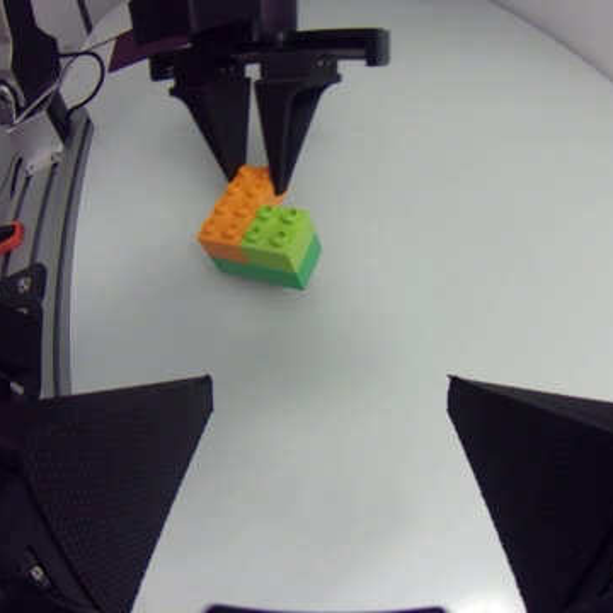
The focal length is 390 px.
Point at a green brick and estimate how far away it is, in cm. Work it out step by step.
Position in the image: (276, 239)
Edge pixels: (245, 230), (310, 244)
Size in the image = √((310 − 245)² + (244 − 230)²) = 66 px
Physical size ≈ 3.8 cm
Depth = focal length × physical size ÷ size in the image = 390 × 3.8 ÷ 66 = 22.5 cm
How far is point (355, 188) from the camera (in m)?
0.343
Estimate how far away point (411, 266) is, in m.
0.299
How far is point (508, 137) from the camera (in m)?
0.392
